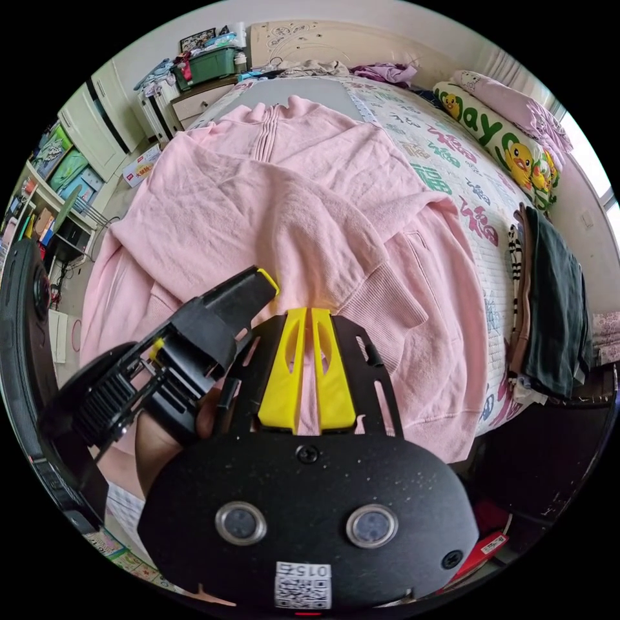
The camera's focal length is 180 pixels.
Which sits further from the lens, the spot at [242, 170] or the spot at [341, 199]?
Answer: spot at [242, 170]
What is the range offset of the spot at [376, 198] behind the spot at [459, 386] (cm)? Leave out the unit.
Answer: 4.6
Could you estimate how far the spot at [290, 225] is from the camera (cm)? Leave out the unit.
Answer: 18.8
What is the depth value of the spot at [336, 327] (cm)? Leave out the unit.
Answer: 10.1
Camera-to-spot at [228, 232] range (cm)? Leave out the unit.
Answer: 20.9
Between the spot at [290, 225] and the spot at [376, 198], how far is it (cm)? Leave out the unit.
Answer: 15.6
how far between the spot at [341, 199] and the spot at [459, 386]
Use cm. Leave out the unit.
Answer: 28.8
